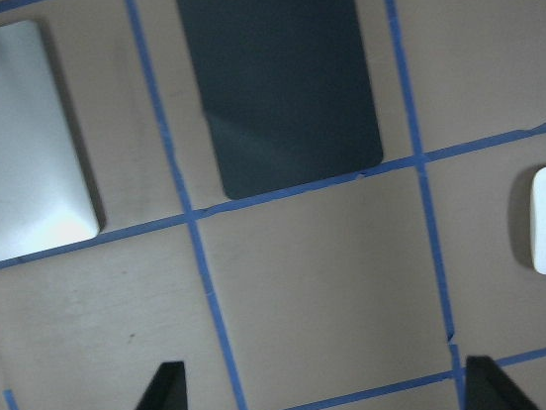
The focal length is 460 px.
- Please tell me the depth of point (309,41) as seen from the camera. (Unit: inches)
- Maybe 17.0 in.
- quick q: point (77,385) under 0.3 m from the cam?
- Nope.
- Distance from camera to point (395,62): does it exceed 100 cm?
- Nope.
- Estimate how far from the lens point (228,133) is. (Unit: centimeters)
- Roughly 45.1 cm.
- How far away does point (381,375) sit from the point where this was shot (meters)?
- Roughly 0.497 m.
